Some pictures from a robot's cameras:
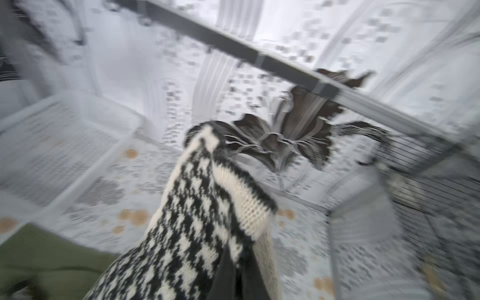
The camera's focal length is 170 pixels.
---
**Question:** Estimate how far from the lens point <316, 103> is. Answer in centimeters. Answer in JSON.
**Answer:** {"result_cm": 44.0}

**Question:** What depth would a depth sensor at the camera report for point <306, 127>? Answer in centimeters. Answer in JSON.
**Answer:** {"result_cm": 49.7}

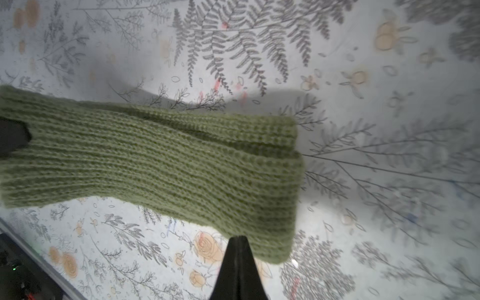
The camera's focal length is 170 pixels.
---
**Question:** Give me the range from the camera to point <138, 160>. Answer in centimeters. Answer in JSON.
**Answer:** {"result_cm": 15.4}

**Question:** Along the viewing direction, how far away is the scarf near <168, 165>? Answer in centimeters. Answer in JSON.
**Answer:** {"result_cm": 14.8}

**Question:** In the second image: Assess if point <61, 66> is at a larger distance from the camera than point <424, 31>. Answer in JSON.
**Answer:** {"result": true}

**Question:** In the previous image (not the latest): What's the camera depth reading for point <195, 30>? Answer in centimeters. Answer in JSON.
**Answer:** {"result_cm": 38.7}

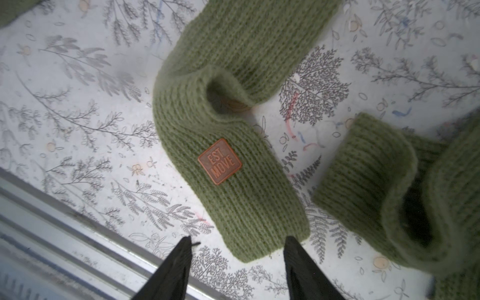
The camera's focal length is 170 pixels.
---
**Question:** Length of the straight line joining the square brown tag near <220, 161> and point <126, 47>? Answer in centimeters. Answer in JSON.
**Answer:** {"result_cm": 13.1}

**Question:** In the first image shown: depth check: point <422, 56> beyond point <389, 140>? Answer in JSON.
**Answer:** {"result": false}

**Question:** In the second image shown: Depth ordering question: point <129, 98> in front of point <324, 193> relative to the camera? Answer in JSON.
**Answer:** {"result": false}

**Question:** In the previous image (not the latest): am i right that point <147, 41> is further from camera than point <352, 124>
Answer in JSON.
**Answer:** {"result": true}

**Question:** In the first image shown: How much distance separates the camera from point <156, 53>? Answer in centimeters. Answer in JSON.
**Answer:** {"result_cm": 45.5}

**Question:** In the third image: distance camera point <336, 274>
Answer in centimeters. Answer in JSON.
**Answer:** {"result_cm": 16.0}

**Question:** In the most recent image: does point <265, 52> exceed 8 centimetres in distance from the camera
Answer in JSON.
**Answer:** {"result": true}

